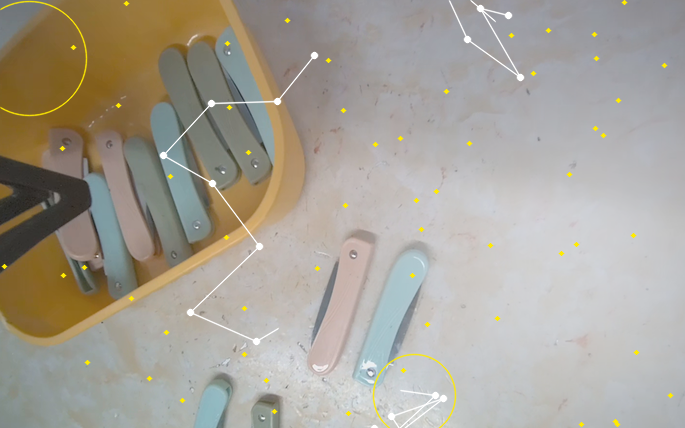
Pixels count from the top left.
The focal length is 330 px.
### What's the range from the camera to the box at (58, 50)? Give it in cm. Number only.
22.5

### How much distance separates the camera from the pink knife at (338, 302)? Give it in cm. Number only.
22.5

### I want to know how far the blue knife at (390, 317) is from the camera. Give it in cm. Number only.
21.6

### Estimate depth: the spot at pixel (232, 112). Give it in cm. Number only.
24.2

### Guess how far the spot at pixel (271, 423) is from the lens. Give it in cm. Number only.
23.9

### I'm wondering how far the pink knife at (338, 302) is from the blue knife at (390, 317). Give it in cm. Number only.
3.8

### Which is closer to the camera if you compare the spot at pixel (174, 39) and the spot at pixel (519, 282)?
spot at pixel (519, 282)

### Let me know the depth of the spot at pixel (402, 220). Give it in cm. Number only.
22.3

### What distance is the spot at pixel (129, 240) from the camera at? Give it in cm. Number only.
25.5

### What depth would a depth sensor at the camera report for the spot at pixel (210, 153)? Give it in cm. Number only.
24.3

